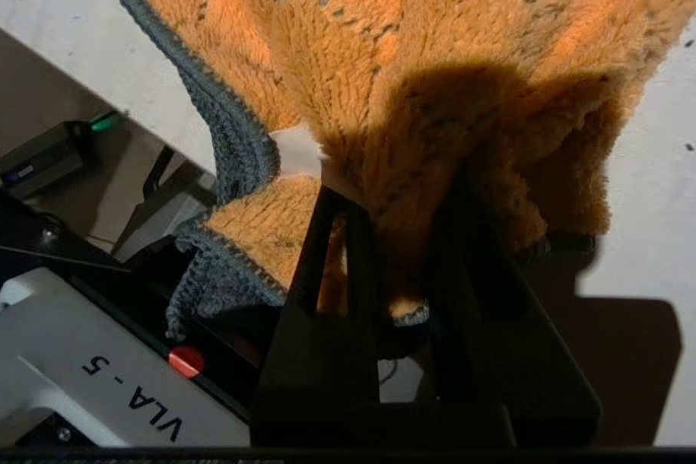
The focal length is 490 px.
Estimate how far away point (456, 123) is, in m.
0.11
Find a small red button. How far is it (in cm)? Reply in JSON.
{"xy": [186, 361], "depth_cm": 27.9}
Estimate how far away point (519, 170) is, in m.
0.12
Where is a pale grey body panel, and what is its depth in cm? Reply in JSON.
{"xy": [22, 373], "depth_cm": 22.6}
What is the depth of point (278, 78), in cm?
11.9
